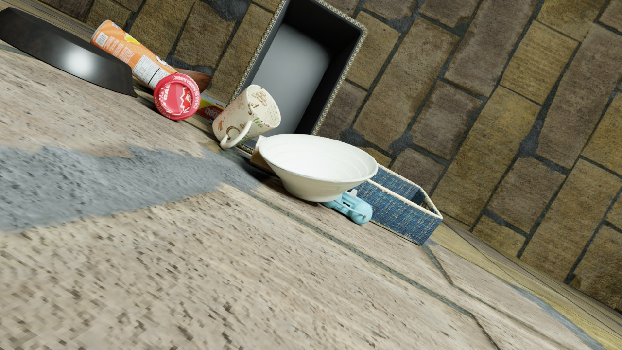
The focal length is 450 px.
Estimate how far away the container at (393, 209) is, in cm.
86.2
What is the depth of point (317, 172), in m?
0.629
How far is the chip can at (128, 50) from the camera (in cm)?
92.1
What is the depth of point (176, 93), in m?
0.749
